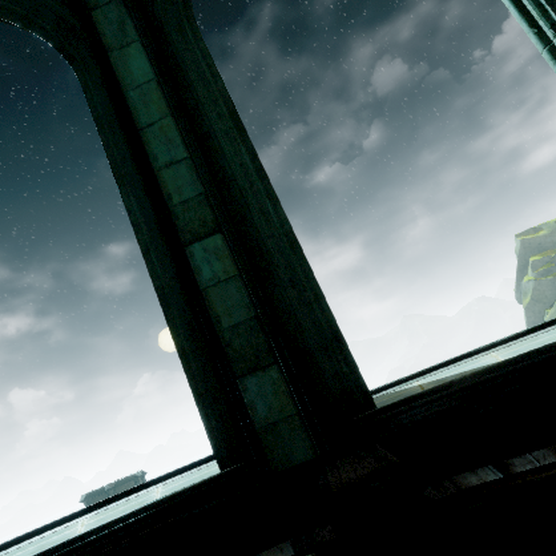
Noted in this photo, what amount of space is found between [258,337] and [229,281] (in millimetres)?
521

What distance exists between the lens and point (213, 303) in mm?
3412

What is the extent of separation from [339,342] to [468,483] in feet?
4.37

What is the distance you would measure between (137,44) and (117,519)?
13.7 ft

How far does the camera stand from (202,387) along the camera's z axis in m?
3.51

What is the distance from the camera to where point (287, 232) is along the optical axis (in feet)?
12.8

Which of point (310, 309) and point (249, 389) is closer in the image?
point (249, 389)

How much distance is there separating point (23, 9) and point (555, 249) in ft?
244

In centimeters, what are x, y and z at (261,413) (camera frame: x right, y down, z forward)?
(-15, 103, 316)

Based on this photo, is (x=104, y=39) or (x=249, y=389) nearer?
(x=249, y=389)

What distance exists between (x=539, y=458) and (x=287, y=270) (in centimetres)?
220

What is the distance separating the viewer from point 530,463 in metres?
2.81

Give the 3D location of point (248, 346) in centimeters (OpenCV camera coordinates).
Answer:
(-26, 55, 330)

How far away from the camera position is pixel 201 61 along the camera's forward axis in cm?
444

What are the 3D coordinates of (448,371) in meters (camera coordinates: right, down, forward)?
(2.05, 1.18, 5.42)

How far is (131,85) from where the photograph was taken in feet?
13.2

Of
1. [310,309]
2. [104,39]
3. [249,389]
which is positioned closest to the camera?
[249,389]

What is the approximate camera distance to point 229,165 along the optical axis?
4013 millimetres

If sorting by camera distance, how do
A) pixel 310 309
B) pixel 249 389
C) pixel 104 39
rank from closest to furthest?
pixel 249 389
pixel 310 309
pixel 104 39

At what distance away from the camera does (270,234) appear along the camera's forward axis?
3.87m

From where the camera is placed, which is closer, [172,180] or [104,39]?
[172,180]

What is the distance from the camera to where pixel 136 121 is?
155 inches

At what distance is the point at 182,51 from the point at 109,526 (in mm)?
4398
